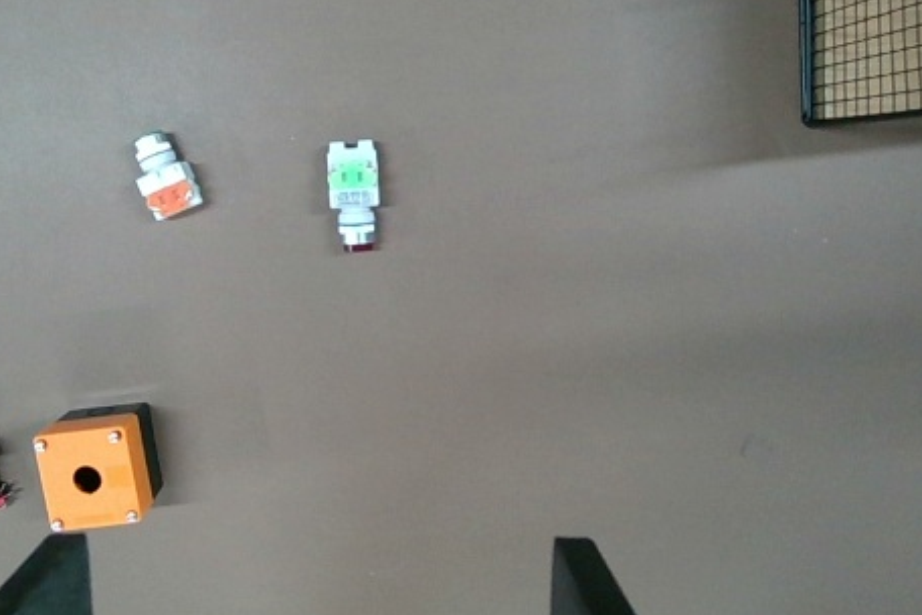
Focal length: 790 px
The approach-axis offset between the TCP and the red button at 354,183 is 0.431 m.
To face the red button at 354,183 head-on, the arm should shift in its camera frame up.
